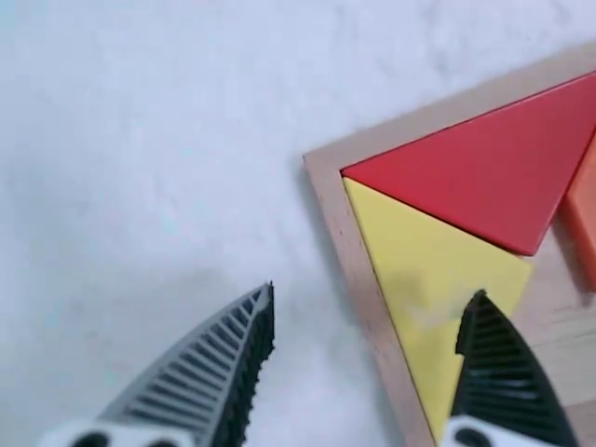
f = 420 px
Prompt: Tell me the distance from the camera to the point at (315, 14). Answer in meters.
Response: 0.152 metres

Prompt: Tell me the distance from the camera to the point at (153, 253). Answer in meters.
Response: 0.158 metres

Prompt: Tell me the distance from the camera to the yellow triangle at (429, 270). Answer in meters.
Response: 0.137 metres

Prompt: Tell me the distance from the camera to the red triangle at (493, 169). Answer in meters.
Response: 0.135 metres

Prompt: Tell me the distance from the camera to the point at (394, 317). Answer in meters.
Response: 0.138 metres

